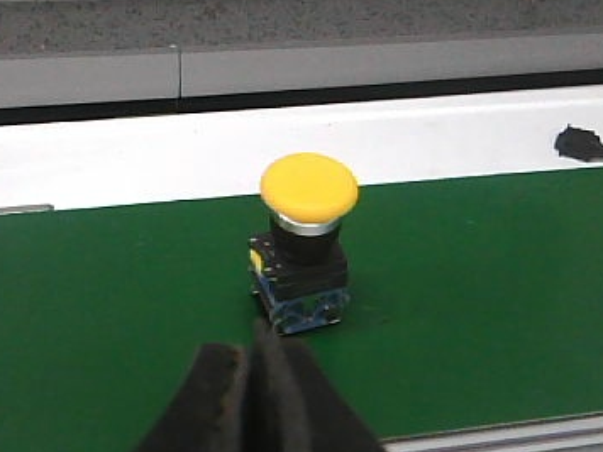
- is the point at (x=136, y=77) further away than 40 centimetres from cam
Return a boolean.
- True
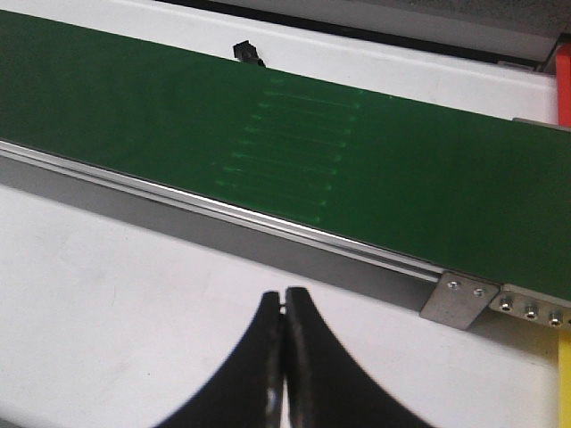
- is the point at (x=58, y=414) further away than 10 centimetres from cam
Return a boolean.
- True
